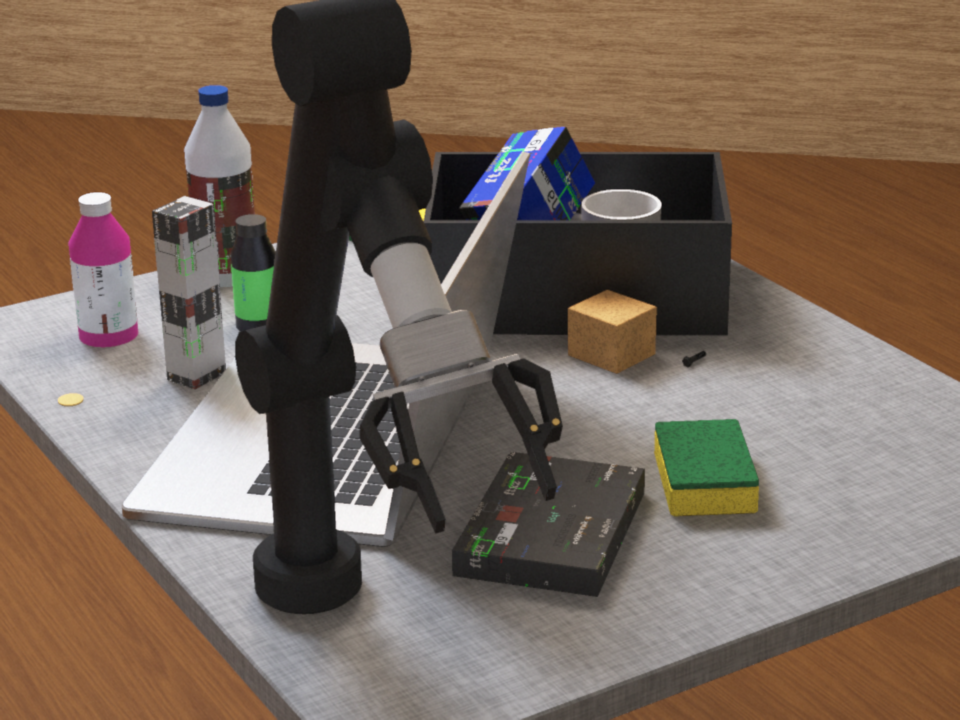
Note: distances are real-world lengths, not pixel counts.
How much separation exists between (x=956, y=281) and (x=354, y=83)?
2866mm

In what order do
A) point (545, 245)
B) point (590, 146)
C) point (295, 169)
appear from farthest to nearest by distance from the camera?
point (590, 146) > point (545, 245) > point (295, 169)

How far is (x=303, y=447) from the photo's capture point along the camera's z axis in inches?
61.51

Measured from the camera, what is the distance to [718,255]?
2018 mm

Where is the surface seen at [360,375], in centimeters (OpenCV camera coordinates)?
(-11.3, 1.5, 195.8)

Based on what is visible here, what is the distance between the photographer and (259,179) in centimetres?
458.4

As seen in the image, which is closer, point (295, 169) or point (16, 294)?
point (295, 169)

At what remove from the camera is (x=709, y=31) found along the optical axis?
4.594 metres

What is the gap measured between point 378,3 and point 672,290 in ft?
2.481

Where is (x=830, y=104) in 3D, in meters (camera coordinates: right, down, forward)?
(0.780, -0.569, 4.609)

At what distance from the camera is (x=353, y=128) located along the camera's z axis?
1372 mm

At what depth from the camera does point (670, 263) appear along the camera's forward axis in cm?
202.4

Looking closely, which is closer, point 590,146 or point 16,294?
point 16,294

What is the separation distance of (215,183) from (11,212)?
7.921 ft

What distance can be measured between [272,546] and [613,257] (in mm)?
547

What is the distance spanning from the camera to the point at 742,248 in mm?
4188

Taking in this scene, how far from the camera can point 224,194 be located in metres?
2.138
